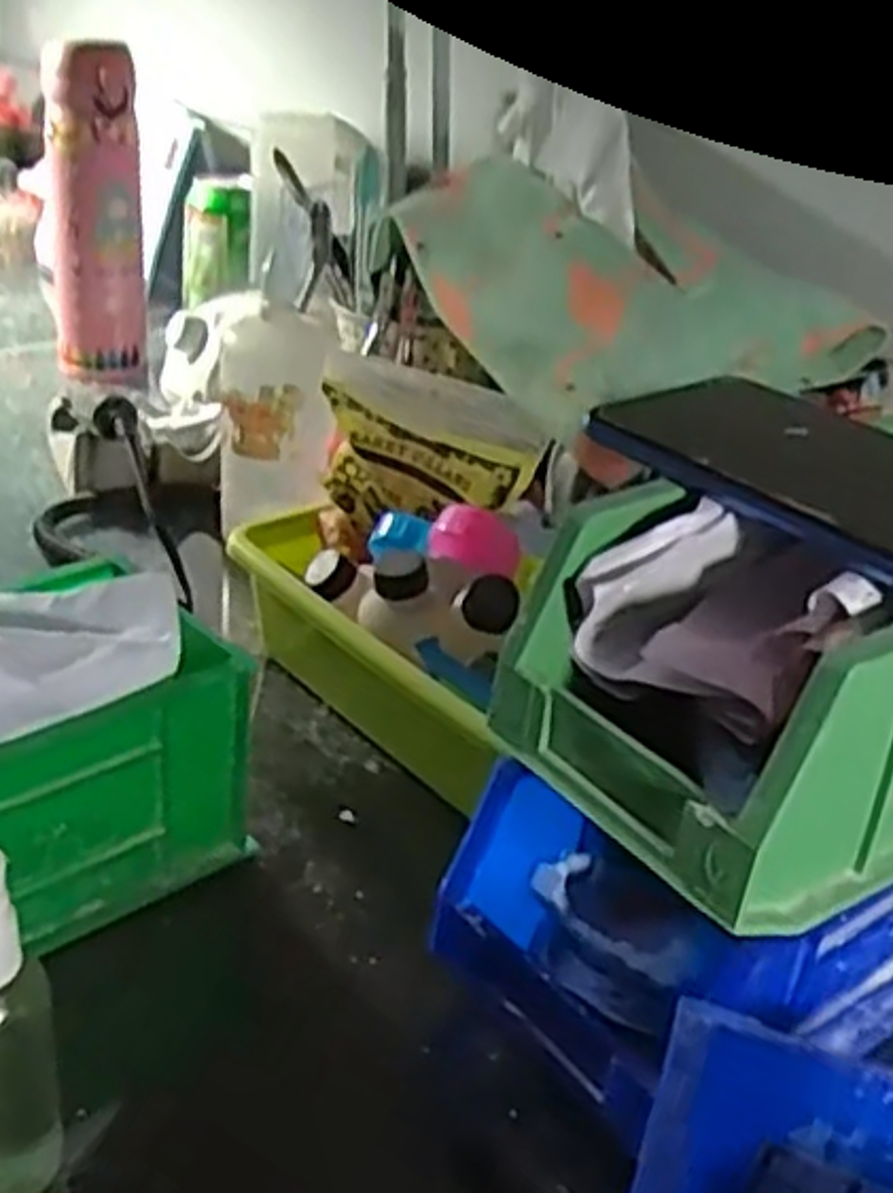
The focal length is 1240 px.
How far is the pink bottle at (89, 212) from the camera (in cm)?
85.5
